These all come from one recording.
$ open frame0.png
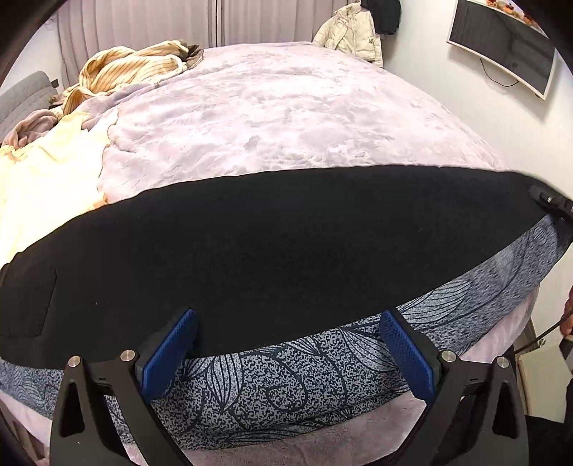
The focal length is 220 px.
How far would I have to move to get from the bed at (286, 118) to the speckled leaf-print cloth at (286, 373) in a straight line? 0.315 metres.
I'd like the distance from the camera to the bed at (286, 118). 0.289 metres.
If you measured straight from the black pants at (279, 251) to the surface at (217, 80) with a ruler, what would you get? 0.505 metres.
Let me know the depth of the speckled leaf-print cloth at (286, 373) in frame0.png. 0.103 metres.
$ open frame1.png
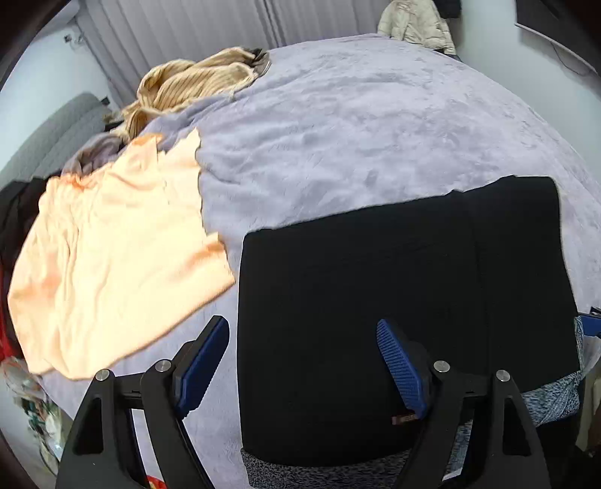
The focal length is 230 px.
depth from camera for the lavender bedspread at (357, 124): 0.327 metres.
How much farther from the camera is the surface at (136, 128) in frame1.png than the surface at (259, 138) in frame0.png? 0.240 metres.
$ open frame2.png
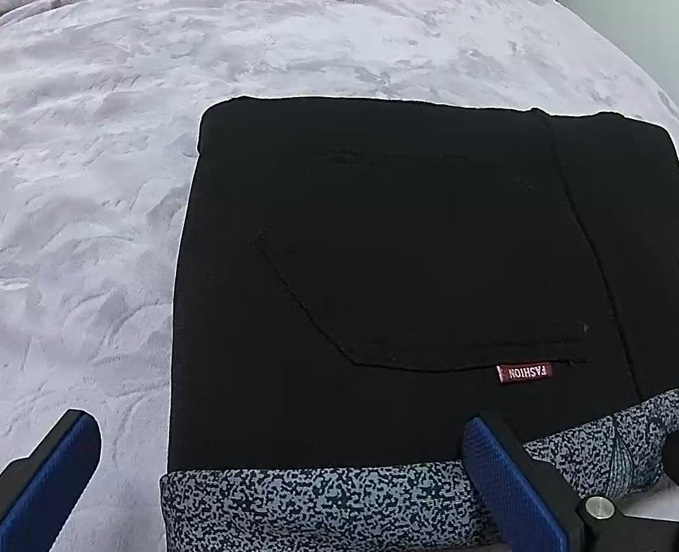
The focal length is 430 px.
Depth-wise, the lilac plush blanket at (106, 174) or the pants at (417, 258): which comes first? The pants.
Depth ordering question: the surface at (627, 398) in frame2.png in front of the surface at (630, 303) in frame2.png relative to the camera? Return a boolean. True
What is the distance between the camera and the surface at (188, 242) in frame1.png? 0.278 metres.
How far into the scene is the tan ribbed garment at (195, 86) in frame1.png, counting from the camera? 0.573 metres.
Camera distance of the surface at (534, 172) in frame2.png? 0.188 metres.
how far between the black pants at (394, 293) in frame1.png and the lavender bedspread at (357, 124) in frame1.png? 0.297 metres.
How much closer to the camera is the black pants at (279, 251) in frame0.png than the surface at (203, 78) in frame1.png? 0.420 metres.
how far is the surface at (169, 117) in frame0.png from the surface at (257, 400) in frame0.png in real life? 0.433 metres.
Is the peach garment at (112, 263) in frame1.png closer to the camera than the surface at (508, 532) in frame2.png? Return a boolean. False
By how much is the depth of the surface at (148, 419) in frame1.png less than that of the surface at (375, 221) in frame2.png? 0.119 metres.
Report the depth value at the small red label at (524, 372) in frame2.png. 0.133 metres.
